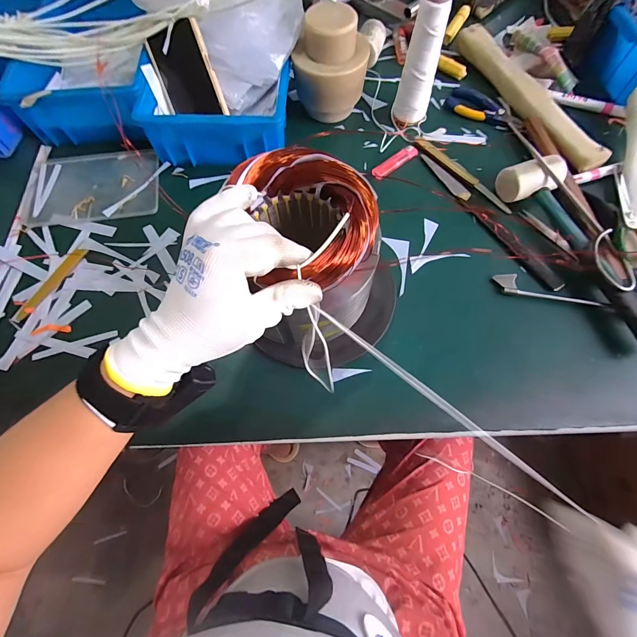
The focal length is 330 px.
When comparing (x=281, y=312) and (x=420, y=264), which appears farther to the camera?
(x=420, y=264)

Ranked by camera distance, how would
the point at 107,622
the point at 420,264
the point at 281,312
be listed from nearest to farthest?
the point at 281,312
the point at 420,264
the point at 107,622

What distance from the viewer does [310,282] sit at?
0.799 ft

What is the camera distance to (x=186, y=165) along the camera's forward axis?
516mm

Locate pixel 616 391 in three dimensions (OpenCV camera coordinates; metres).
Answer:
(0.351, 0.086, 0.393)

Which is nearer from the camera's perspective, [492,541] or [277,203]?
[277,203]

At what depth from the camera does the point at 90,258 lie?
0.453 m

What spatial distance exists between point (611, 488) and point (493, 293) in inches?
35.45

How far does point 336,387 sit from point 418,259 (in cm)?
20.5

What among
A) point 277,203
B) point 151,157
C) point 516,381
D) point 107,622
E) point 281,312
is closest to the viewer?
point 281,312

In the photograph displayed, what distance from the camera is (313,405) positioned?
384 millimetres

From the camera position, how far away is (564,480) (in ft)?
3.391

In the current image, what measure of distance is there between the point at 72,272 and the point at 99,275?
0.037m

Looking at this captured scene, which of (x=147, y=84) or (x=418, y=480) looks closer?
(x=147, y=84)

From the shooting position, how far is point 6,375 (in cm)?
39.6

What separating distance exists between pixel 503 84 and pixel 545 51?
0.265 ft

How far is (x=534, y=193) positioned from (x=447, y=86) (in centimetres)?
27.1

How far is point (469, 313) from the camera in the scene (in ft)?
1.373

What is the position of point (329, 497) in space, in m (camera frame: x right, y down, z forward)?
(0.033, 0.550, 1.023)

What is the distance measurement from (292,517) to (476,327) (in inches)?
35.09

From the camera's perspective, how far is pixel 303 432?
37.9 centimetres

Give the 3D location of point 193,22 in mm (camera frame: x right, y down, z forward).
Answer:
(-167, -395, 445)

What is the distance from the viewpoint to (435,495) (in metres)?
0.527
